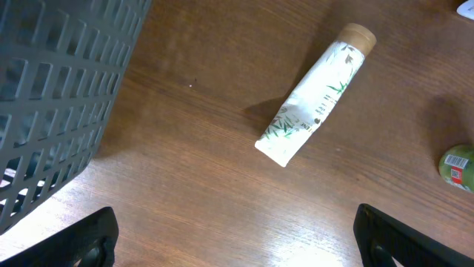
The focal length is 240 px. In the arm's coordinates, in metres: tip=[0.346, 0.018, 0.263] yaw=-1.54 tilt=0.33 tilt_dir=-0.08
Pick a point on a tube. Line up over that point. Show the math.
Tube: pixel (306, 107)
Going straight down, the gripper lands at: (230, 133)
Gap right in the image ≈ 0.106 m
Gap up in the image ≈ 0.040 m
Image right, in the arm's axes = (cos(yaw), sin(yaw)) = (cos(-1.54), sin(-1.54)) = (0.031, -1.000)
Image up, in the arm's axes = (-sin(yaw), cos(yaw)) = (1.000, 0.031)
Move = gap right * image right + gap up * image up = 0.106 * (0.031, -1.000) + 0.040 * (1.000, 0.031) = (0.043, -0.105) m
Target = tip + move = (0.346, 0.018) + (0.043, -0.105) = (0.389, -0.087) m
Length of the move = sqrt(0.043^2 + (-0.105)^2) = 0.113 m
Lined up to begin with (within 0.02 m)? 0.113 >= 0.02, so no
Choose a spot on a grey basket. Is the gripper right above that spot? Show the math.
Grey basket: pixel (68, 38)
Going straight down, the gripper lands at: (230, 133)
Gap right in the image ≈ -0.122 m
Gap up in the image ≈ 0.093 m
Image right, in the arm's axes = (cos(yaw), sin(yaw)) = (cos(-1.54), sin(-1.54)) = (0.031, -1.000)
Image up, in the arm's axes = (-sin(yaw), cos(yaw)) = (1.000, 0.031)
Move = gap right * image right + gap up * image up = -0.122 * (0.031, -1.000) + 0.093 * (1.000, 0.031) = (0.089, 0.125) m
Target = tip + move = (0.346, 0.018) + (0.089, 0.125) = (0.435, 0.143) m
Length of the move = sqrt(0.089^2 + 0.125^2) = 0.153 m
Lined up (within 0.02 m)? 0.153 >= 0.02, so no
